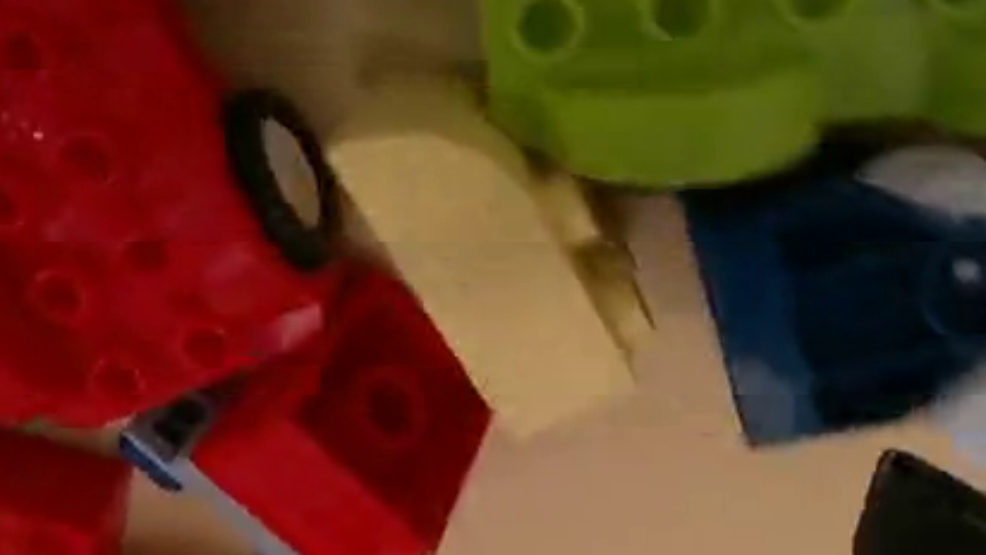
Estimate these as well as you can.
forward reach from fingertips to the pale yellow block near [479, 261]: 3.1 cm
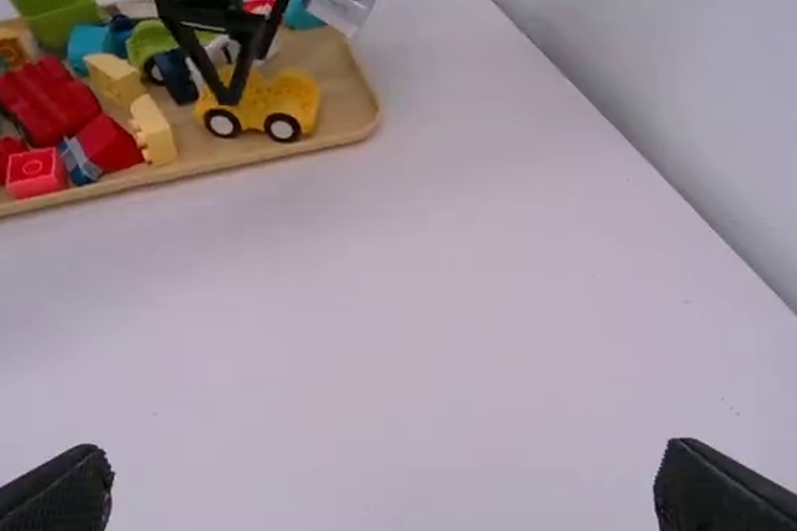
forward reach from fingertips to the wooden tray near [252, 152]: 36.3 cm
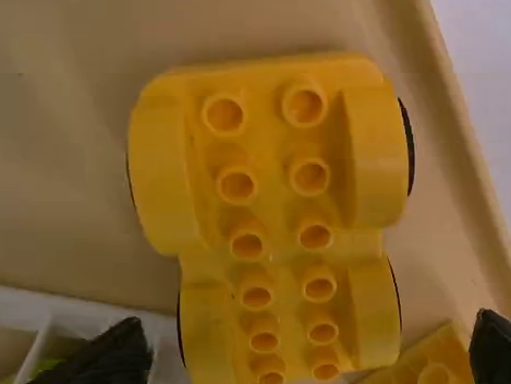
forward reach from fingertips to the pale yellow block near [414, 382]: 3.1 cm
